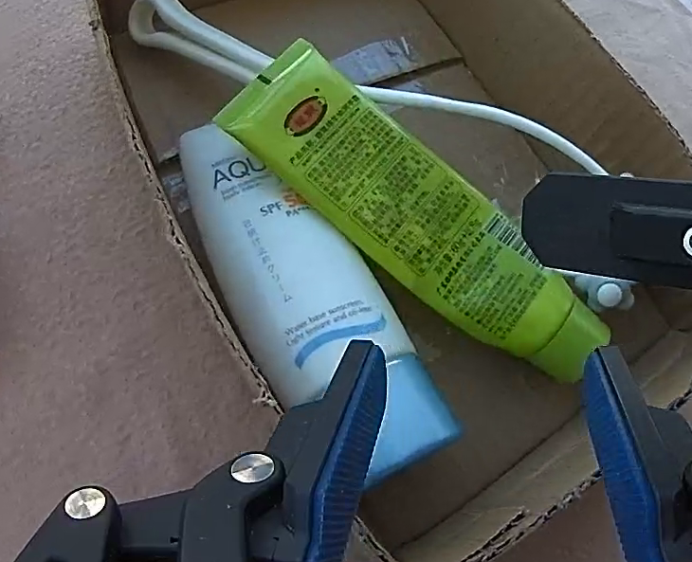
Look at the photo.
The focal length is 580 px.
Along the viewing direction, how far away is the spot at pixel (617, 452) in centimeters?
Close to 8.2 cm.

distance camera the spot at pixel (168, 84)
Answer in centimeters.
The spot at pixel (168, 84) sits about 23.3 cm away.

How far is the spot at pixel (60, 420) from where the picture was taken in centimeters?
18.5 cm from the camera.

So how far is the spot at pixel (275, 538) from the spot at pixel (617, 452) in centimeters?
Straight line: 5.3 cm.

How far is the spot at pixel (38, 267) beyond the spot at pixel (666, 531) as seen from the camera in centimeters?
Just about 14.0 cm.

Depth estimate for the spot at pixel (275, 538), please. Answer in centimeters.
I'd say 7.6 cm.

